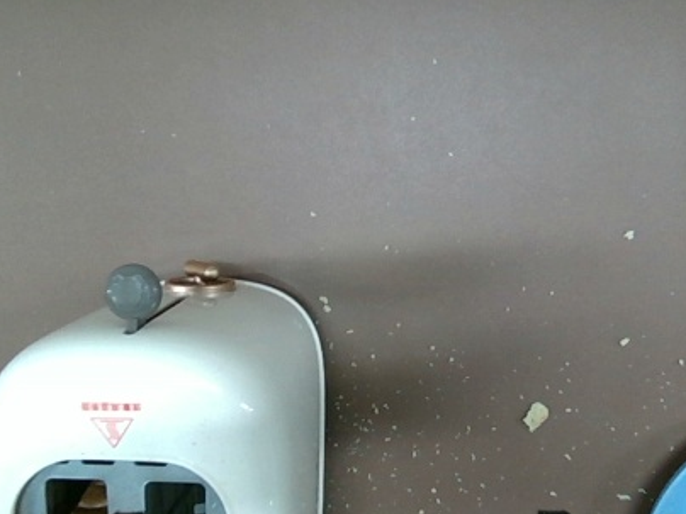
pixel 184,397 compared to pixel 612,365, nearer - Pixel 184,397.
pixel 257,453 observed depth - 27.0 centimetres.
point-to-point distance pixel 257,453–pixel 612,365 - 25.7 centimetres.
